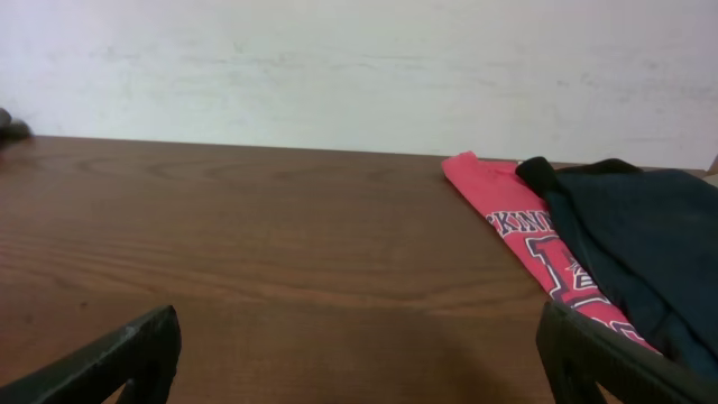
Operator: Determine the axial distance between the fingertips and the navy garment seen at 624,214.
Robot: 300 millimetres
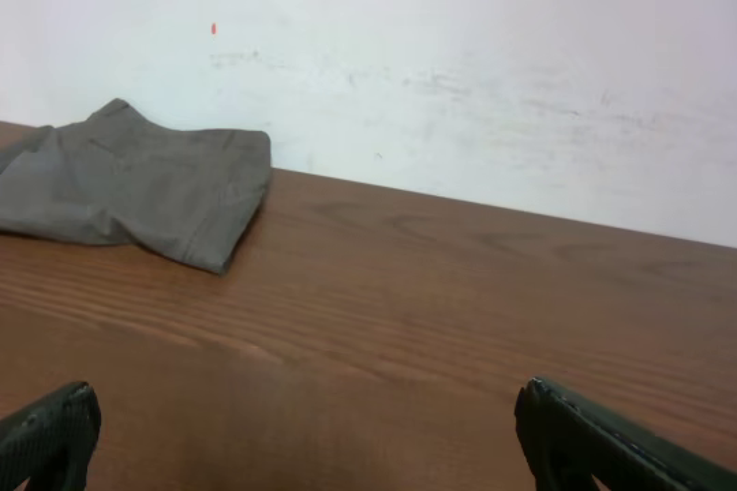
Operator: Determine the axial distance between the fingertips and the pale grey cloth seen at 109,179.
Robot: 378 millimetres
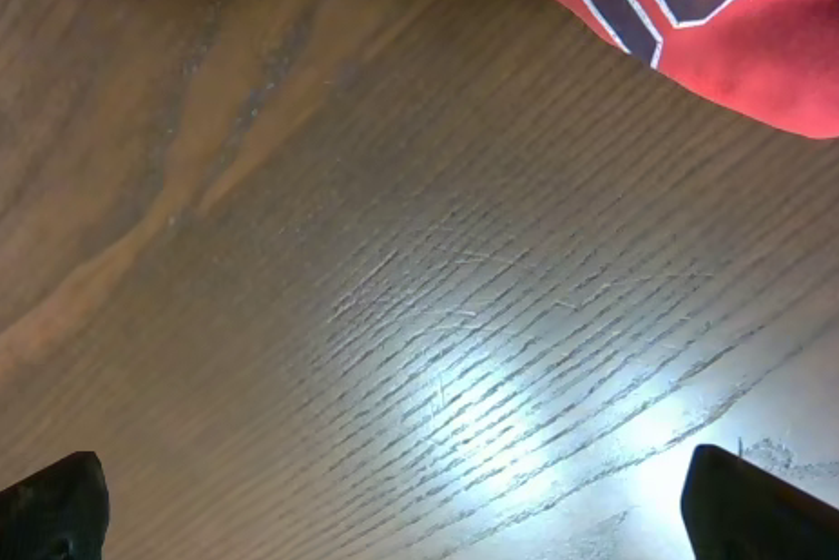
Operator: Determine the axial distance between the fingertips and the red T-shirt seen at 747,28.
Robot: 97 millimetres
